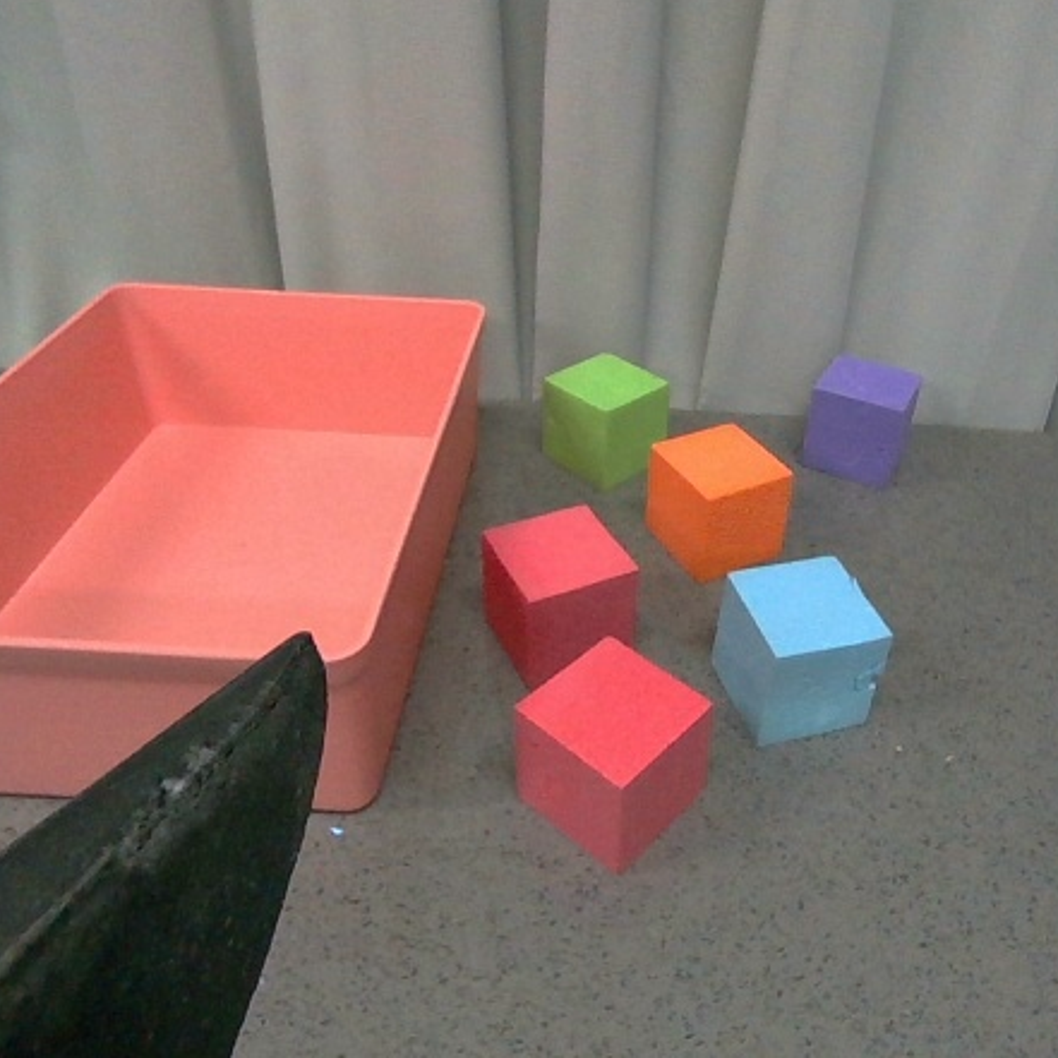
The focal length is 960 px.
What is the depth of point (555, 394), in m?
0.631
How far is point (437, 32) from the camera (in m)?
0.587
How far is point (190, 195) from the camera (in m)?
0.652
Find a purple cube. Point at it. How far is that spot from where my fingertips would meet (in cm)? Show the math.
Where the fingertips would meet: at (726, 670), depth ~ 10.2 cm
Purple cube: at (862, 399), depth ~ 62.8 cm
Ahead = object depth - fingertip depth = 62.8 - 10.2 = 52.6 cm
Right of the fingertips ~ 14.2 cm
Down from the fingertips ~ -8.2 cm
Total distance = sqrt(ahead**2 + right**2 + down**2) = sqrt(52.6**2 + 14.2**2 + (-8.2)**2) = 55.1 cm
